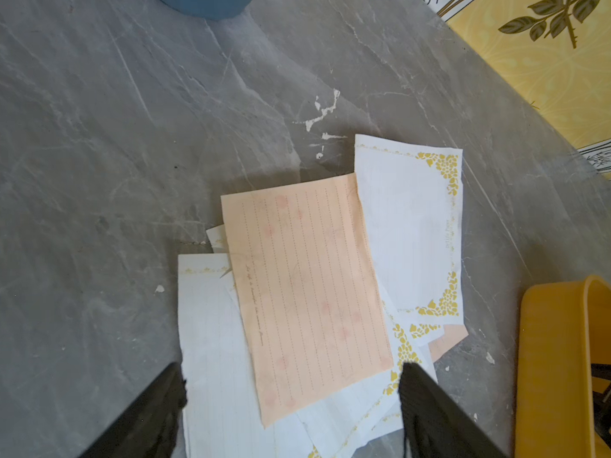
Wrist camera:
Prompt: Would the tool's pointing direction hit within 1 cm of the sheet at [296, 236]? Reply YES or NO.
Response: NO

